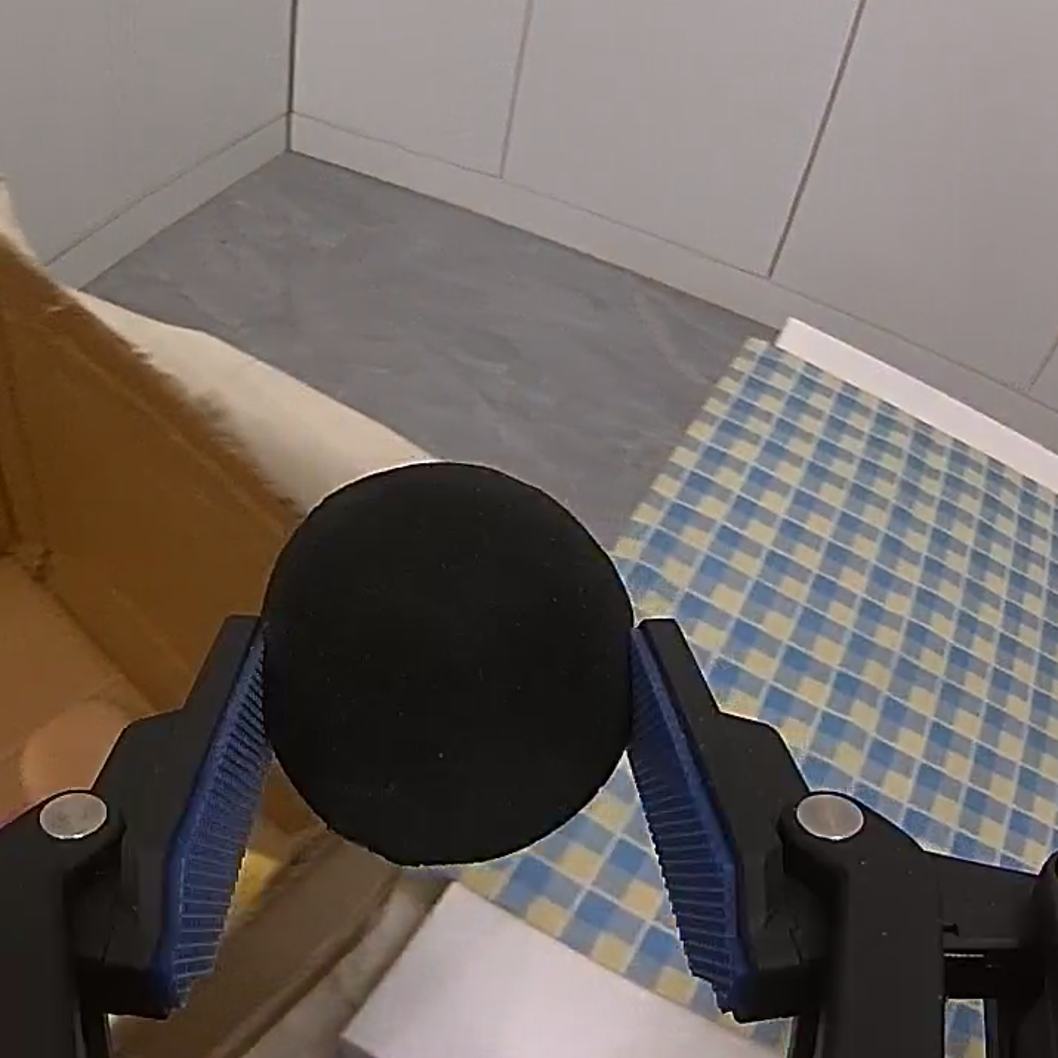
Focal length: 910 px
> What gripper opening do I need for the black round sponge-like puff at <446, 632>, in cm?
4.4 cm
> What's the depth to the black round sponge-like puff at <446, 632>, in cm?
10.6 cm
